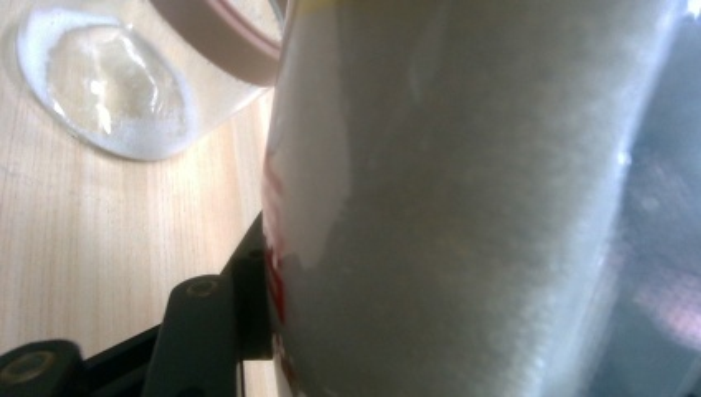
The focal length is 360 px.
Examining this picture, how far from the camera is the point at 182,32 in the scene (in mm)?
113

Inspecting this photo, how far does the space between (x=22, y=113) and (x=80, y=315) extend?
79 millimetres

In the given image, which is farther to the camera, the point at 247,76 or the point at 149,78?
the point at 149,78

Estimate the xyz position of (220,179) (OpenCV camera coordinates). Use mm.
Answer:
(-73, -11, 204)

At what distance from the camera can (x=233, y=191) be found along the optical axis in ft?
0.683

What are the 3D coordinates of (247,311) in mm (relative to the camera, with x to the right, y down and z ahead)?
(-23, 25, 80)

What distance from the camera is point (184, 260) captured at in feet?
0.552

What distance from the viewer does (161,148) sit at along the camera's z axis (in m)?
0.175

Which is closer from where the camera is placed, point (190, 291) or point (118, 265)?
point (190, 291)

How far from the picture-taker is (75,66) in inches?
6.07

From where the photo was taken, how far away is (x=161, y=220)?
6.52 inches

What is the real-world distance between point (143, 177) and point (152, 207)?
1.5cm

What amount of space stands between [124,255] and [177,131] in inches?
2.41

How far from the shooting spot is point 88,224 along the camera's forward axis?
140 millimetres

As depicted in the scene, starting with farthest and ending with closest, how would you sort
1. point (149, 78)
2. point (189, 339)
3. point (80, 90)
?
point (149, 78) → point (80, 90) → point (189, 339)

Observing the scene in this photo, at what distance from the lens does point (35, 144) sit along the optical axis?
13.5cm

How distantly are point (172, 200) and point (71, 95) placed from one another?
0.059m
